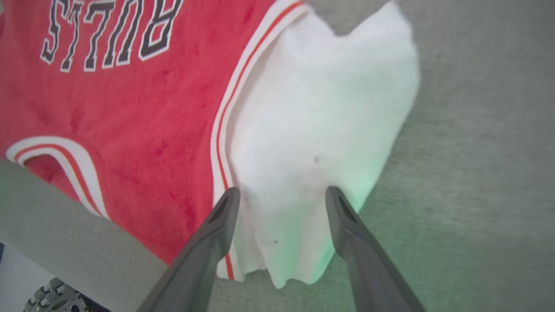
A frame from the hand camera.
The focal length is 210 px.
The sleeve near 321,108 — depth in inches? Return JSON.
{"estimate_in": 4.1}

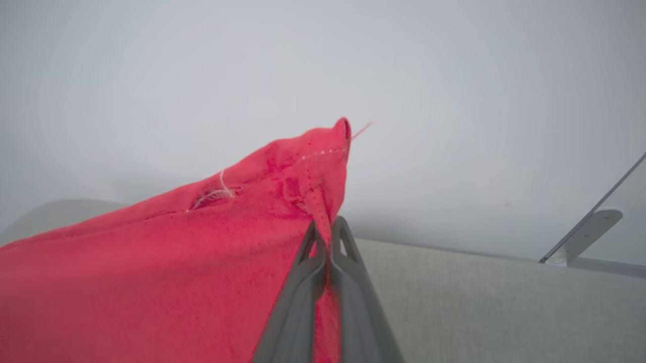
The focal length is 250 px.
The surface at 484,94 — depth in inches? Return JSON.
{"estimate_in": 9.8}

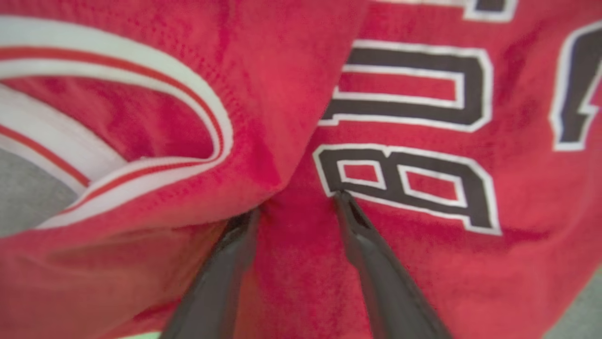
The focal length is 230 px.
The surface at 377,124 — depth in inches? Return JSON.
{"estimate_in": 3.2}

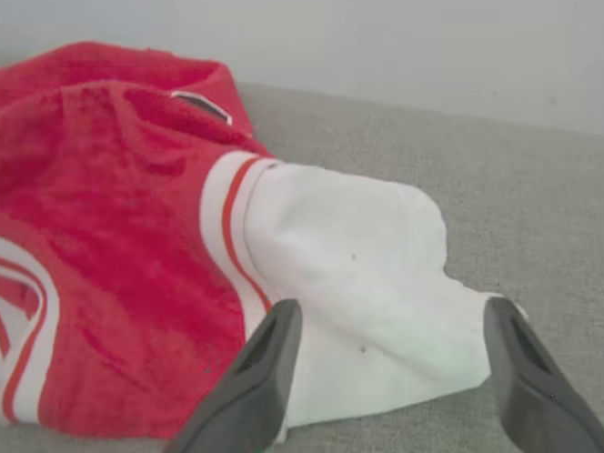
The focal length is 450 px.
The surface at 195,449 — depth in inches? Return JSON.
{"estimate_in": 2.8}

